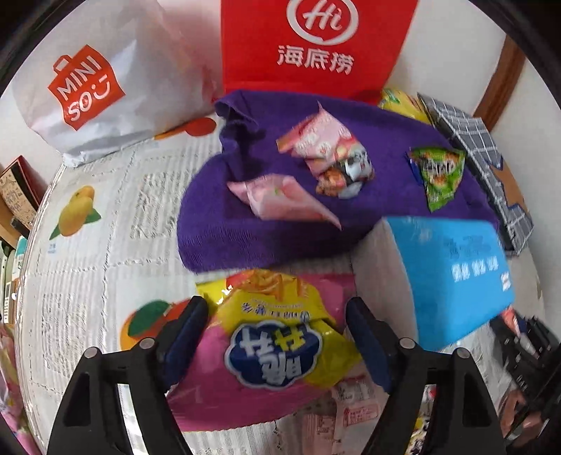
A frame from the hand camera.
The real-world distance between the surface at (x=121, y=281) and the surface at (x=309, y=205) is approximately 5.9 inches.
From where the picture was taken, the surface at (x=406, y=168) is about 8.9 inches away.
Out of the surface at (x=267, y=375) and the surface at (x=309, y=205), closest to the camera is the surface at (x=267, y=375).
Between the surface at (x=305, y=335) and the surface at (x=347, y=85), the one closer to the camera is the surface at (x=305, y=335).
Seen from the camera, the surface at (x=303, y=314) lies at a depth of 3.4 inches.
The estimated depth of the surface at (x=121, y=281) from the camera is 5.3 inches.
